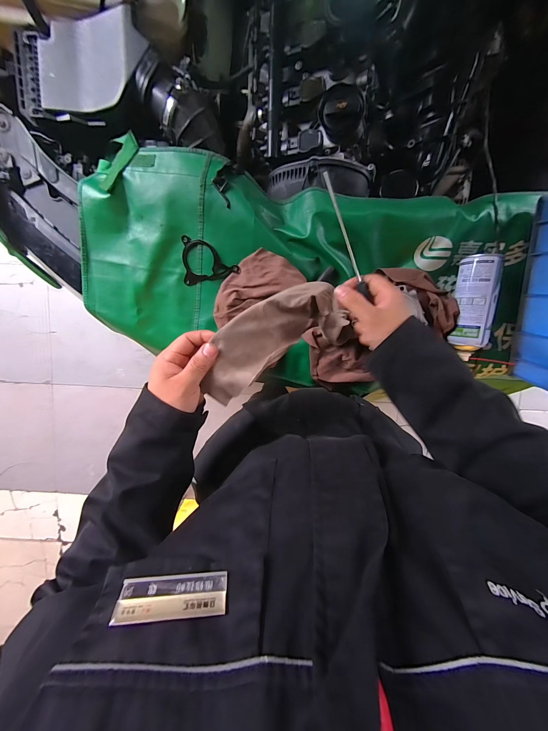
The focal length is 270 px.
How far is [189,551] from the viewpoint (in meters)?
0.217

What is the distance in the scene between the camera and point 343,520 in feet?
0.725

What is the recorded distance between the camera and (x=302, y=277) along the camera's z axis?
51.6 cm

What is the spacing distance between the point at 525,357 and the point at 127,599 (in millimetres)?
682

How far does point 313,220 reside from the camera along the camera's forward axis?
19.54 inches

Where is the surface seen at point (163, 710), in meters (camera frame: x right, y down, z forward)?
(-0.060, 0.187, 0.147)

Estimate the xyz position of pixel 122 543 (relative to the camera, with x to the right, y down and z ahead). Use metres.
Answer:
(-0.164, 0.192, 0.294)

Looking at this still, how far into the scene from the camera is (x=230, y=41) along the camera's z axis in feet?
2.174

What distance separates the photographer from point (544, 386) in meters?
0.479

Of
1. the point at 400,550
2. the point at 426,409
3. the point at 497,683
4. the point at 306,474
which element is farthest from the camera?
the point at 426,409

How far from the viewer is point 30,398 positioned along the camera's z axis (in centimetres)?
148.3

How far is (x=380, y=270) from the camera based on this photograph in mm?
524

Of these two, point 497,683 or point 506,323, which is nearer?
point 497,683

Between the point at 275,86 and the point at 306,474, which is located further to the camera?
the point at 275,86

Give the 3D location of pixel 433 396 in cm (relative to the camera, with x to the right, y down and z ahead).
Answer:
(18.0, 3.5, 30.7)

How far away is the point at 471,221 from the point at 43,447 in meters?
2.101

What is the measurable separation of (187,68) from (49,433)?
68.88 inches

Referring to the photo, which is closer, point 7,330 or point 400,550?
point 400,550

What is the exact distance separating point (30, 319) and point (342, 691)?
1829 mm

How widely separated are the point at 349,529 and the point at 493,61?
802 millimetres

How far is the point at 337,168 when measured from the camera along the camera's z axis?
0.514 m

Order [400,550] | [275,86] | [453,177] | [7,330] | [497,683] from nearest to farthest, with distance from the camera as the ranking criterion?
[497,683] → [400,550] → [275,86] → [453,177] → [7,330]

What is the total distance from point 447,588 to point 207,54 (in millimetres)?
954
